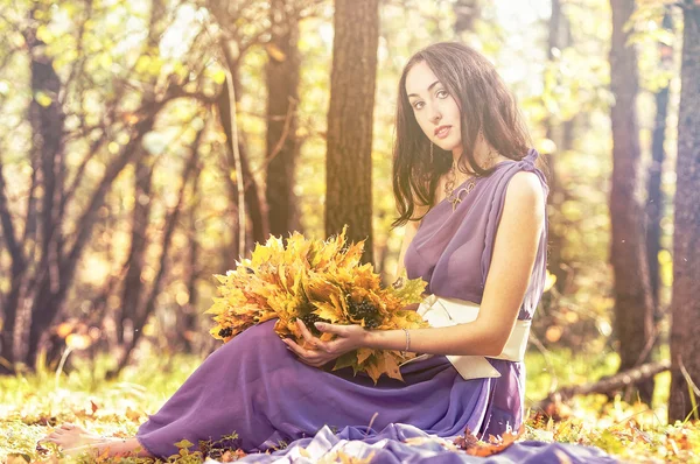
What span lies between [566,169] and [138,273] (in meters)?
7.96

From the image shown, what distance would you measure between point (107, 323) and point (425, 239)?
10.2 metres

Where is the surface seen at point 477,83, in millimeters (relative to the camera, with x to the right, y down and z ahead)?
(535, -623, 3541)

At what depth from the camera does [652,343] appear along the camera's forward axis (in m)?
7.54

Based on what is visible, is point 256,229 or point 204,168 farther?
point 204,168

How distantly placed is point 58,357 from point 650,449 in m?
7.08

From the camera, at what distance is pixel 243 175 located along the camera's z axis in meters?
7.17

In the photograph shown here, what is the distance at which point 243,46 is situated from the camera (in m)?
6.72

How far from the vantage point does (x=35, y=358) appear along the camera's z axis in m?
8.59

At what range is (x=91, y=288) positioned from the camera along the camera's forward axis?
50.5 feet

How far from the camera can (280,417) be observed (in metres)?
3.12

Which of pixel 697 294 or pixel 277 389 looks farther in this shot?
pixel 697 294

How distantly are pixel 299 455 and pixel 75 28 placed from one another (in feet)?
21.1

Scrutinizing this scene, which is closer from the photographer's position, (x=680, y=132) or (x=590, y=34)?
(x=680, y=132)

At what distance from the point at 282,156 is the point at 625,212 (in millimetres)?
3231

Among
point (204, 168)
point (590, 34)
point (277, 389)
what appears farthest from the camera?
point (590, 34)

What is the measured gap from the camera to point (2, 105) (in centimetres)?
962

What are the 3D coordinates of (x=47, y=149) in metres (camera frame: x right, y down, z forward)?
(-2.94, -0.80, 8.21)

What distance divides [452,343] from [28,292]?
21.7 ft

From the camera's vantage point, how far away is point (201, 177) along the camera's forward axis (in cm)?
1236

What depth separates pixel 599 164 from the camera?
16156 millimetres

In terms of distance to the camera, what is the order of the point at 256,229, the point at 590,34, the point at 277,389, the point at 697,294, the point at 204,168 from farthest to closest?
1. the point at 590,34
2. the point at 204,168
3. the point at 256,229
4. the point at 697,294
5. the point at 277,389

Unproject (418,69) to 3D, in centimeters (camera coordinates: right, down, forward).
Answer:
(30, -70, 366)
